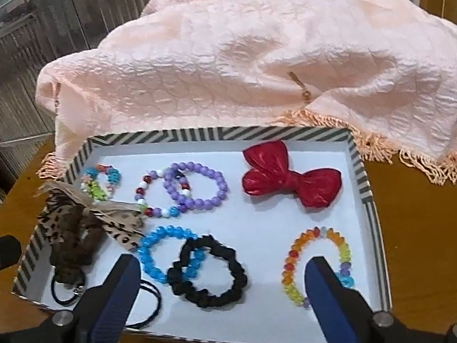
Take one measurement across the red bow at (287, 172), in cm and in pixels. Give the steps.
Real size ~ 9.9 cm
Edge pixels: (249, 164), (341, 185)
Size in the image = sqrt((341 - 249)**2 + (185 - 164)**2) = 94 px
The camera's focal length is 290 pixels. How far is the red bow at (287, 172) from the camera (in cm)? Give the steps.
Distance from the camera = focal length * real size / size in the image = 290 * 9.9 / 94 = 30.5 cm
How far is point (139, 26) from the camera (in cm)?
39.8
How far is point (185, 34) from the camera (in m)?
0.366
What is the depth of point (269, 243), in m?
0.259
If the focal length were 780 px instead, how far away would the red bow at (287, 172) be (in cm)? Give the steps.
Distance from the camera = focal length * real size / size in the image = 780 * 9.9 / 94 = 82.1 cm
